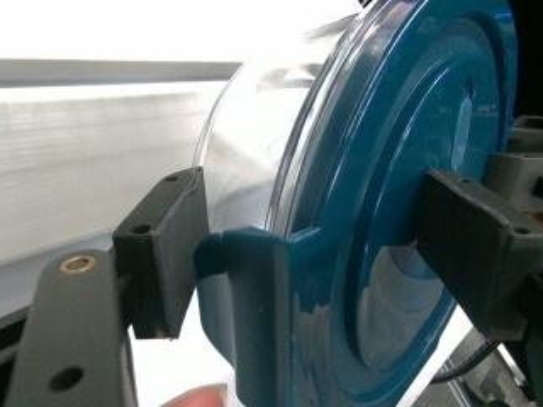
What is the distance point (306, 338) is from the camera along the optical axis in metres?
0.08

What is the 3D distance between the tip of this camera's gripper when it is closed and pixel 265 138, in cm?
2.9

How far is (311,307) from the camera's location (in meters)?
0.08

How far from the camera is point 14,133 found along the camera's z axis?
304 millimetres

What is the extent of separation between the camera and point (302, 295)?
0.08m

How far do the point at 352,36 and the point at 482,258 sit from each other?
5.9 cm

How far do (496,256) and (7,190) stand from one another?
32.1 centimetres

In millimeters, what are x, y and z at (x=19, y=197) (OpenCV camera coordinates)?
(-189, -4, 285)

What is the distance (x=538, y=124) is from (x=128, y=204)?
308 mm

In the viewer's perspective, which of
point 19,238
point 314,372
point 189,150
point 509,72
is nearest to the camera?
point 314,372

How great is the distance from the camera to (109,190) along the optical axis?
0.32 m

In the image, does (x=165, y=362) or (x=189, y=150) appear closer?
(x=165, y=362)

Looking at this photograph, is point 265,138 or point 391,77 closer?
point 391,77

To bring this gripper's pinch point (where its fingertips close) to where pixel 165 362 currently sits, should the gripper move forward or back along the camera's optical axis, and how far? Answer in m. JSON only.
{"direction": "forward", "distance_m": 0.187}

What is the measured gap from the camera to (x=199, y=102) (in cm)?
42.3

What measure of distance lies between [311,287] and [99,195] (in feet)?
0.92

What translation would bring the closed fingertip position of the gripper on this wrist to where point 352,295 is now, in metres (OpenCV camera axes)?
(0.005, 0.022, -0.018)

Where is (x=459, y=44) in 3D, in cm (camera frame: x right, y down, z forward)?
(5.6, -4.7, 10.6)

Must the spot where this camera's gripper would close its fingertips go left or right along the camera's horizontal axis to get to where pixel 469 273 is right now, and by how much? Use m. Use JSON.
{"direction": "right", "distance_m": 0.030}

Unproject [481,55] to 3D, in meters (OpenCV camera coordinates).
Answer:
(0.072, -0.051, 0.122)

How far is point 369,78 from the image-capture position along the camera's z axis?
79mm

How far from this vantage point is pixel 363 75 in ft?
0.26

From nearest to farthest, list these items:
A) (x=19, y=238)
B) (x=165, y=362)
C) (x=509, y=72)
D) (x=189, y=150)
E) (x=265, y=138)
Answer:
(x=265, y=138) < (x=509, y=72) < (x=19, y=238) < (x=165, y=362) < (x=189, y=150)

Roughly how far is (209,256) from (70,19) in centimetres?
39.2

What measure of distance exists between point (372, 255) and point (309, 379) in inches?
1.33

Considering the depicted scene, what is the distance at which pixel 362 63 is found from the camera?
0.08m

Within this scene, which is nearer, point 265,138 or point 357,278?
point 357,278
